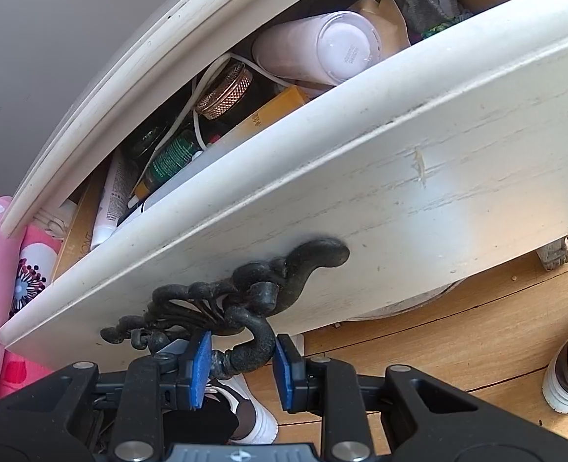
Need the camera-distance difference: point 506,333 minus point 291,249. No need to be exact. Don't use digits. Three hundred ninety-seven millimetres.
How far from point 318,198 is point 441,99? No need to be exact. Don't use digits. Forty-seven millimetres.
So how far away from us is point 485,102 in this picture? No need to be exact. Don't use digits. Eighty-nine millimetres.
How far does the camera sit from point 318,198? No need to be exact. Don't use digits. One hundred ten millimetres.
